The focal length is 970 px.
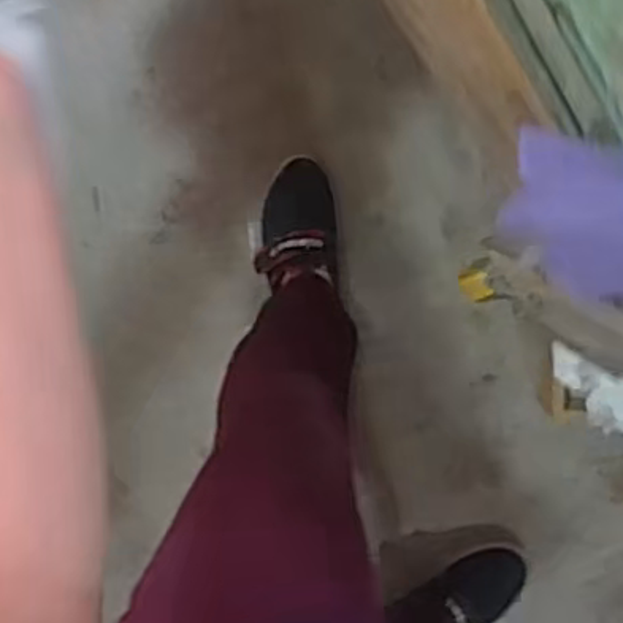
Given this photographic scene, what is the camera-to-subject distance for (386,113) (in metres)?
1.197

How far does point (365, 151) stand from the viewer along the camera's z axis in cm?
120.7

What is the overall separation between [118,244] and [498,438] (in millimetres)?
546

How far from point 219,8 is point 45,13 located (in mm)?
714

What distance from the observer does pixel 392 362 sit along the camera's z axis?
1247 mm

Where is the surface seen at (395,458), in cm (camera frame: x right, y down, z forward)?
(10.4, 18.6, 126.0)

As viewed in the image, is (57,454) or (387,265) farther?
(387,265)

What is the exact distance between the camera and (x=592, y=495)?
1.286 metres

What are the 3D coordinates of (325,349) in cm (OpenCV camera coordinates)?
(1.3, 3.9, 101.8)

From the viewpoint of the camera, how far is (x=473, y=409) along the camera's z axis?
1259mm

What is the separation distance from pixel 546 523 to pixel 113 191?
703 mm

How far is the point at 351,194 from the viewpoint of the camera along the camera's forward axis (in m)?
1.214

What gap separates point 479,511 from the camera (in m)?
1.286

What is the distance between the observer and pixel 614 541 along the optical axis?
1302 millimetres

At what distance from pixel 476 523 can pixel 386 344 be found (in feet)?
0.863

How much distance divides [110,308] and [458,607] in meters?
0.578

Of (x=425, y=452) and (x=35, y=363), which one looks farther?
(x=425, y=452)

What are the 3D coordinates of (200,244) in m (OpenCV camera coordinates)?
(-0.143, -0.085, 1.220)

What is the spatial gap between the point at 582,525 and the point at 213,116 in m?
0.705

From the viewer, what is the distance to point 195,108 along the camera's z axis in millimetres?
1181

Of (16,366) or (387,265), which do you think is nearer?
(16,366)
